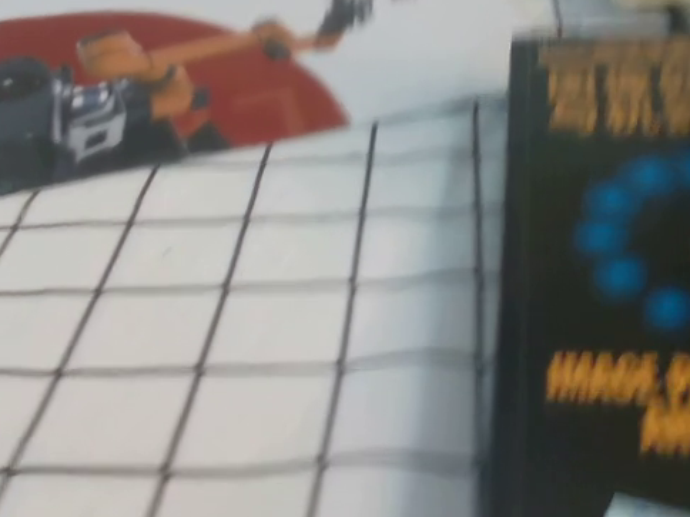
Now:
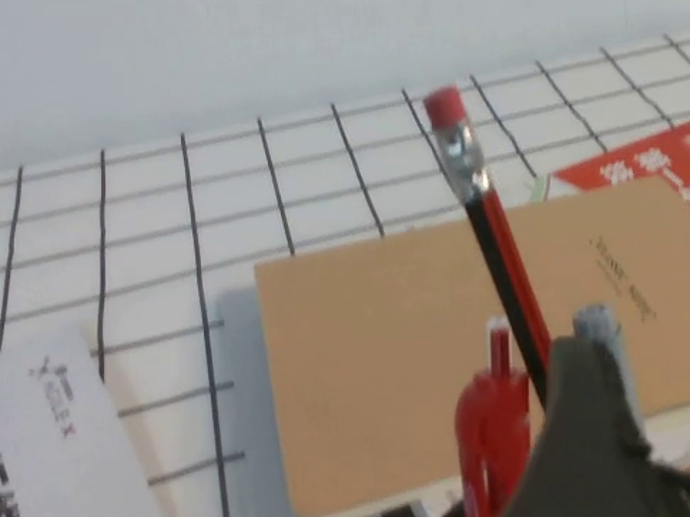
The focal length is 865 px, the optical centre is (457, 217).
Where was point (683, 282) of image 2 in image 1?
out of view
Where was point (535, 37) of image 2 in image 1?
out of view
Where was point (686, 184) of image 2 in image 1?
out of view
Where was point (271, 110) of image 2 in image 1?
out of view
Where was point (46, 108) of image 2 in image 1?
out of view
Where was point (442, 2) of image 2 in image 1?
out of view
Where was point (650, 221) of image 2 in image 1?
out of view
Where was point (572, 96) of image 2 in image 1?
out of view
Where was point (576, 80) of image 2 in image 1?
out of view
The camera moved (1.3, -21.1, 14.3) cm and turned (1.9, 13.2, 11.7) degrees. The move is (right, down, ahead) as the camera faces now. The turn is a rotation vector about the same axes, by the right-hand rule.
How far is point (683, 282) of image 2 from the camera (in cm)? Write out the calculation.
Match in image 1: out of view, so can't triangulate
Estimated depth ≈ 38.7 cm
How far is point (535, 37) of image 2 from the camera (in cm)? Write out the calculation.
Match in image 1: out of view, so can't triangulate
Estimated depth ≈ 61.8 cm
